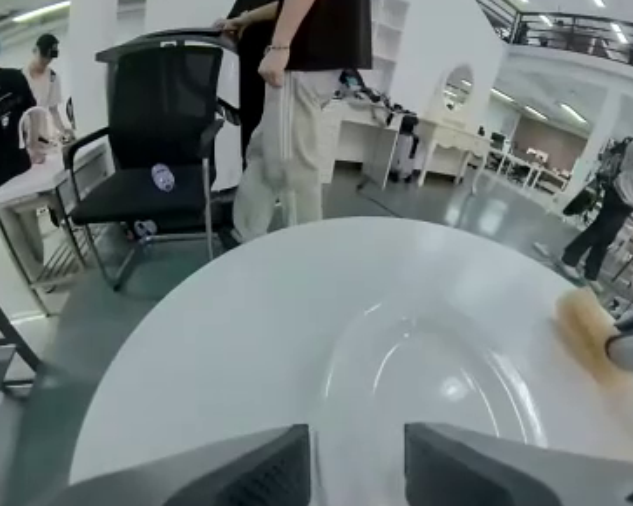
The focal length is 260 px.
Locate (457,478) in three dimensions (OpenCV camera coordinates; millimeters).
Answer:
(38, 63, 50)

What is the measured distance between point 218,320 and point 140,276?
1.34m

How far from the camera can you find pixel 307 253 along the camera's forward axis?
236mm

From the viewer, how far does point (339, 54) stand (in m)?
0.80

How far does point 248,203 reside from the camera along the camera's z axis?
4.052 ft

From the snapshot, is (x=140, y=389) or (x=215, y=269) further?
(x=215, y=269)

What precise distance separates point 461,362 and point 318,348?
10.0 cm

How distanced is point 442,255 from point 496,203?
363.2cm

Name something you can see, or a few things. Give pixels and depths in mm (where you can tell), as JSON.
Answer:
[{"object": "round white table", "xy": [241, 330], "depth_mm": 164}, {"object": "black mesh office chair", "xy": [164, 123]}]

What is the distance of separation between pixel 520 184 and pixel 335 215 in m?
4.41

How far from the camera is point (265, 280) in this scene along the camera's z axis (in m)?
0.20

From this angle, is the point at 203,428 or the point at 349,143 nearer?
the point at 203,428

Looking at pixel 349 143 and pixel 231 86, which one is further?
pixel 349 143

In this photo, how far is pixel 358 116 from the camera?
7.370 ft

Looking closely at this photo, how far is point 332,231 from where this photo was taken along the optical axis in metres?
0.27

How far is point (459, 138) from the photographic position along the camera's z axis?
2860mm

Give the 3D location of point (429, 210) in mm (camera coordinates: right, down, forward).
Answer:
(1056, -431, 2356)

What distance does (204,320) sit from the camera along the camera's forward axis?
0.548 feet
